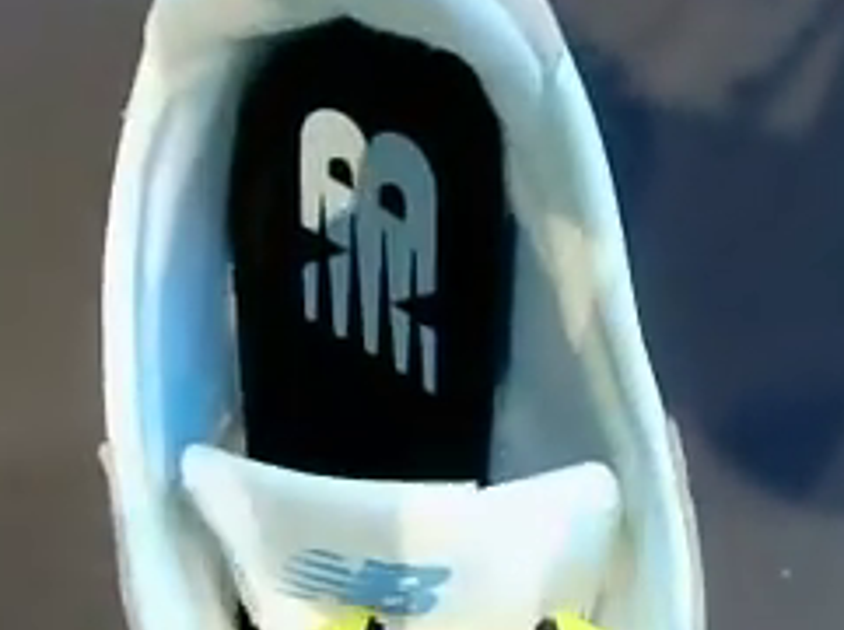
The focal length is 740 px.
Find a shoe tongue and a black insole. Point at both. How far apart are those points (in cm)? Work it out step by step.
Shoe tongue: pixel (443, 554), depth ~ 10.2 cm
Black insole: pixel (365, 166), depth ~ 14.8 cm
Difference in the image plane ~ 6.9 cm
Depth difference = 14.8 - 10.2 = 4.6 cm
Straight-line distance = sqrt(difference in the image plane**2 + depth difference**2) = sqrt(6.9**2 + 4.6**2) = 8.3 cm
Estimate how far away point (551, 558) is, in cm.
10.5
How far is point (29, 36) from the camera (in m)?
0.17
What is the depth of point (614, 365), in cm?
11.4
